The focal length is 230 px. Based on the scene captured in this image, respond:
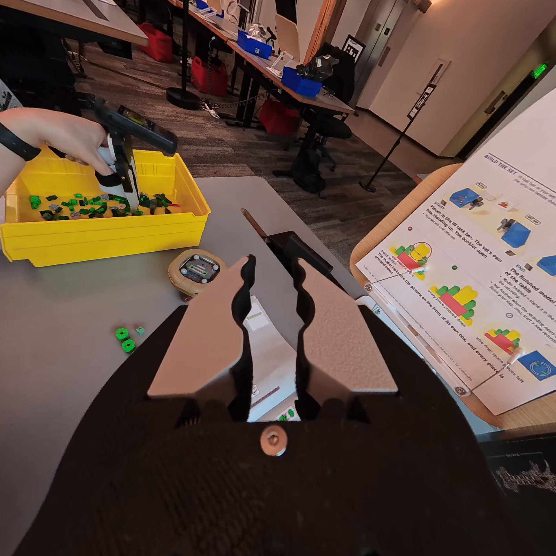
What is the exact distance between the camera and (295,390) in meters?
0.387

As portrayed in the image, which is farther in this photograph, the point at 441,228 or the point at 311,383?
the point at 441,228

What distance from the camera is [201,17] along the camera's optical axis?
8.058 ft

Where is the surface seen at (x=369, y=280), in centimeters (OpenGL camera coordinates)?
(16.0, -0.4, -40.9)

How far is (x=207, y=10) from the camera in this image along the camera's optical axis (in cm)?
254.0

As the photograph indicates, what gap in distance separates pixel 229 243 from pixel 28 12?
130.3 cm

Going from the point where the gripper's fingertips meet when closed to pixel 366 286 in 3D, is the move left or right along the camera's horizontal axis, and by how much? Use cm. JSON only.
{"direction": "right", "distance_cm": 15.5}

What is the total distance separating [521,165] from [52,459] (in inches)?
25.95

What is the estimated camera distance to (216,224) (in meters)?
0.585

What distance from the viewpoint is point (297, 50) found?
1.877 meters

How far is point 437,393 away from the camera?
0.207 ft

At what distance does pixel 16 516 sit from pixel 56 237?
0.324m

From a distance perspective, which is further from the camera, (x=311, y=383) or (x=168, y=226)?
(x=168, y=226)

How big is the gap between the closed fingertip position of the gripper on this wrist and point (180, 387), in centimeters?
10.2

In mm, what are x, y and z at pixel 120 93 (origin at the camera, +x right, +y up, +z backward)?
(-1619, 1889, -2391)

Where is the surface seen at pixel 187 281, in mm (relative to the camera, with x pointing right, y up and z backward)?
(-153, -6, -392)

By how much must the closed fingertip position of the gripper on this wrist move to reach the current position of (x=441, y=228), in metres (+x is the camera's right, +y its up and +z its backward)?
(0.249, 0.062, -0.199)

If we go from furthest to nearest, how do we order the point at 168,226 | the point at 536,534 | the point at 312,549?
the point at 168,226
the point at 536,534
the point at 312,549

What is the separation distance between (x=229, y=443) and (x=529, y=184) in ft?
1.434

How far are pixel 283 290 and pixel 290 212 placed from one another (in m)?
0.317

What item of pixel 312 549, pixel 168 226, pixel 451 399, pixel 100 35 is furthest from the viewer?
pixel 100 35

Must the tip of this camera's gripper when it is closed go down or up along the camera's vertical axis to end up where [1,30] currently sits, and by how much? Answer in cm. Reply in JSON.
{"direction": "up", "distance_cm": 112.2}

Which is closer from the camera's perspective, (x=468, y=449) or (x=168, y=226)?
(x=468, y=449)

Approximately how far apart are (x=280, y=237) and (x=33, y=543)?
2.025ft

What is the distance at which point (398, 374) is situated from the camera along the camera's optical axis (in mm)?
68

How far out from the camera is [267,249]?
0.592 metres

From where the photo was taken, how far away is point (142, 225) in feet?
1.316
